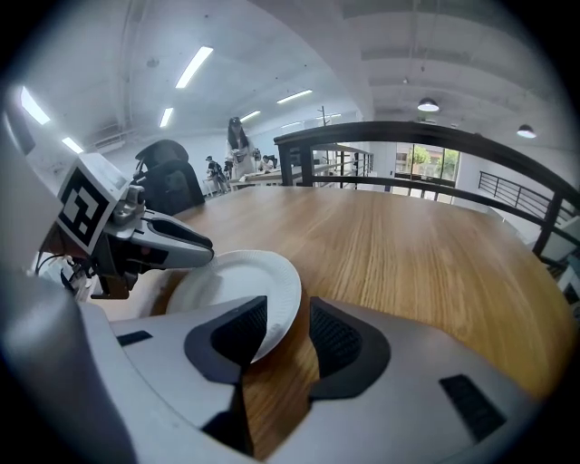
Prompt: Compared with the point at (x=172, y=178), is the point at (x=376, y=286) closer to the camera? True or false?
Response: true

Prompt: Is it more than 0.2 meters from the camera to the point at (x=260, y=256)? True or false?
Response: false

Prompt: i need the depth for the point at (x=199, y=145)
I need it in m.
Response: 4.824 meters

